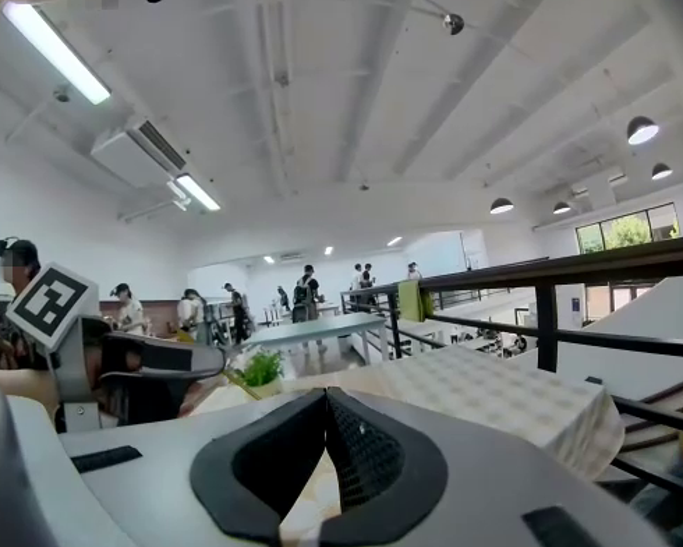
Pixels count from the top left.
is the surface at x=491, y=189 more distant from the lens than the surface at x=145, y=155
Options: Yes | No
Yes
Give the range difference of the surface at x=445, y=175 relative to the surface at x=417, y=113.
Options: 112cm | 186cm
186cm
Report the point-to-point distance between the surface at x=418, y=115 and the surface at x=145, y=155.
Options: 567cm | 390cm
390cm
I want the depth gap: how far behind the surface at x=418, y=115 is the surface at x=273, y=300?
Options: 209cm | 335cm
209cm
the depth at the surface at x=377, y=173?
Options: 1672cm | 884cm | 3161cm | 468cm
468cm
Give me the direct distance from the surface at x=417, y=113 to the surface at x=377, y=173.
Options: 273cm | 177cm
177cm
